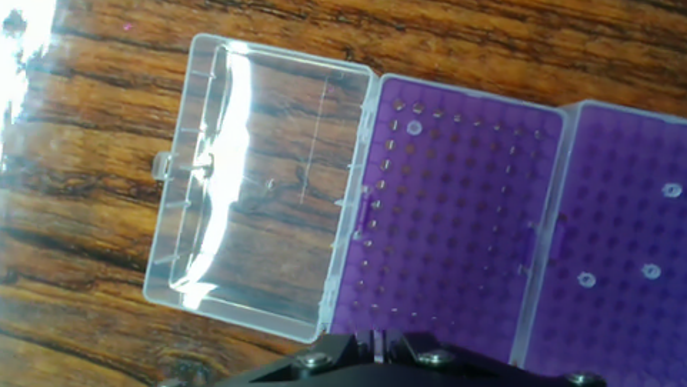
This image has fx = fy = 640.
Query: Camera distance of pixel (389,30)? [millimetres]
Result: Pixel (389,30) sits about 313 millimetres away.
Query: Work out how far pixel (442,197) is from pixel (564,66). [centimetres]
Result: My estimate is 9.9 centimetres.
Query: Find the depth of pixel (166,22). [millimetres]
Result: It's 318 millimetres away.
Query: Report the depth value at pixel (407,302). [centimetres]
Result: Estimated at 28.0 centimetres.
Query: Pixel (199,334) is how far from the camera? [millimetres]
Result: 333 millimetres or so.
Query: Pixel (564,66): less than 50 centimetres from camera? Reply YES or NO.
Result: YES
